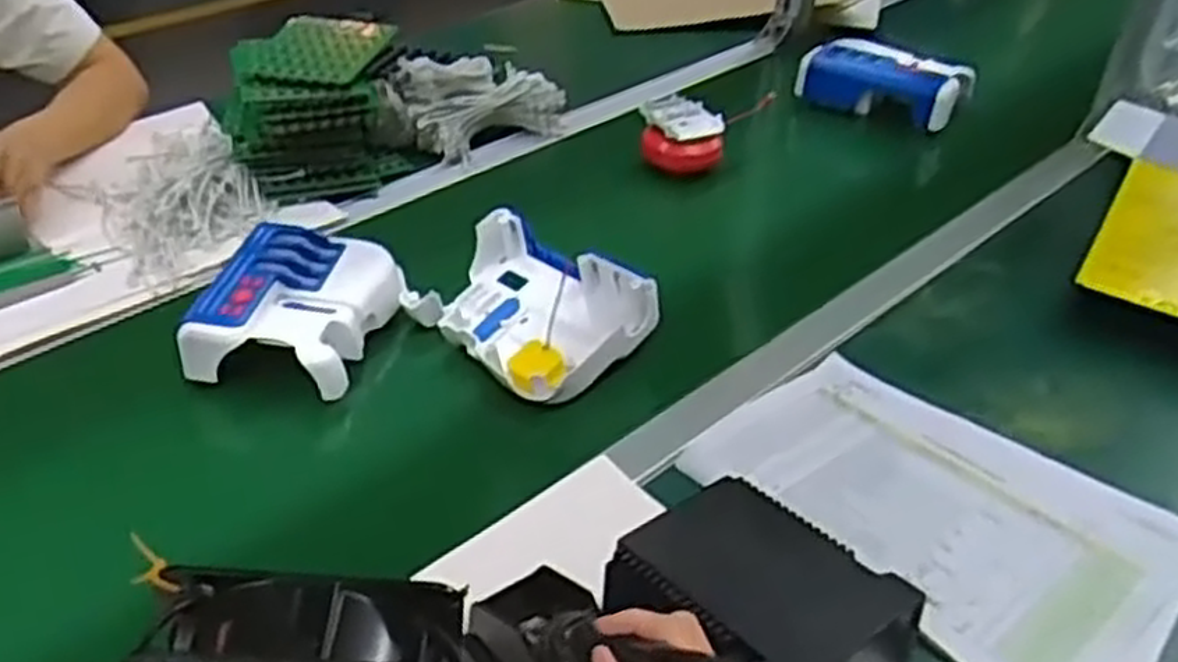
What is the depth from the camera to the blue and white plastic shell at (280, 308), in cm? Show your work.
Opposite edges: (187, 310), (401, 308)
True size parallel to the image plane: about 18.4 cm
Size in pixels = sqrt((401 - 187)^2 + (310 - 308)^2) = 214 px
Focal length: about 1030 px
Distance = focal length * true size / size in pixels = 1030 * 18.4 / 214 = 88.6 cm
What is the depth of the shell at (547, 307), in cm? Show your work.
Opposite edges: (476, 227), (660, 318)
True size parallel to the image plane: about 17.8 cm
Size in pixels = sqrt((660 - 476)^2 + (318 - 227)^2) = 205 px
Distance = focal length * true size / size in pixels = 1030 * 17.8 / 205 = 89.4 cm
